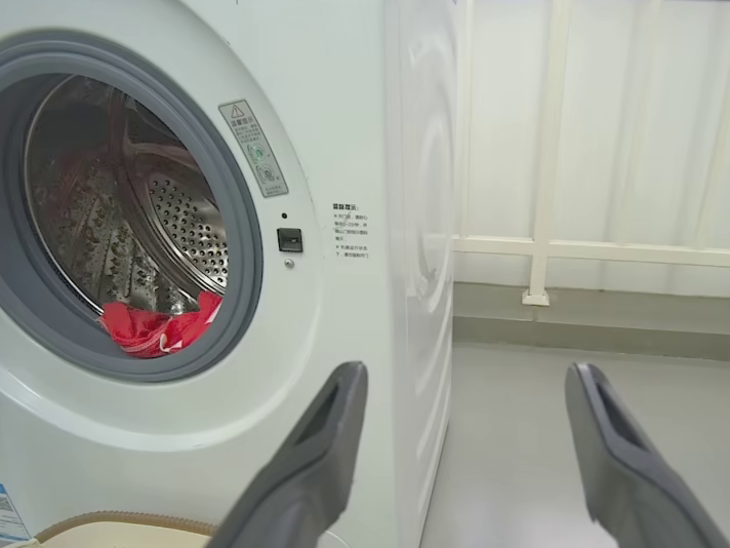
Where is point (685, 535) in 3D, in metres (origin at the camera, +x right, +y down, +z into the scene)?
(0.042, 0.034, 0.057)

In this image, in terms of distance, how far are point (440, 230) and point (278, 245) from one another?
0.288 meters

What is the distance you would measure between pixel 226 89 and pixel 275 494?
44.6 cm

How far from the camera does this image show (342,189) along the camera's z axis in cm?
44.4

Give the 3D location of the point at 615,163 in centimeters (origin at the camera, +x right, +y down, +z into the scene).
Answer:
(68.1, -30.7, 132.1)

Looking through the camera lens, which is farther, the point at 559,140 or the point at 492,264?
the point at 492,264

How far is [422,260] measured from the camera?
1.970 ft

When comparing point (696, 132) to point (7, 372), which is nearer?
point (7, 372)

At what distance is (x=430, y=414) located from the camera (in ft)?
2.354

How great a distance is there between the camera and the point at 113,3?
18.54 inches

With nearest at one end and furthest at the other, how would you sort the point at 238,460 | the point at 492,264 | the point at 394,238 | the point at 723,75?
the point at 394,238 < the point at 238,460 < the point at 723,75 < the point at 492,264

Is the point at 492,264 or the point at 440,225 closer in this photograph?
the point at 440,225

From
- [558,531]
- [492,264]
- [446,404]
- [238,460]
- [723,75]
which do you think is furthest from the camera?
[492,264]

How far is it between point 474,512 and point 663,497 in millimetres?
785

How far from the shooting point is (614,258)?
4.302 ft

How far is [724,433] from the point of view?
872 millimetres

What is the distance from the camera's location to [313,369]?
0.505m

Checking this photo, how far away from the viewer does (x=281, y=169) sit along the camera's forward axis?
0.475 meters

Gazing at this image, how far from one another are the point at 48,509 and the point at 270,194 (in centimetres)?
55.4

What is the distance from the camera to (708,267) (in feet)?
4.085

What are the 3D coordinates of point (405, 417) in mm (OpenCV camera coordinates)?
(43, 161, 550)

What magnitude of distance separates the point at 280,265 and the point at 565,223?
1122mm

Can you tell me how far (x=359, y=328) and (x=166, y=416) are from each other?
28.2 cm
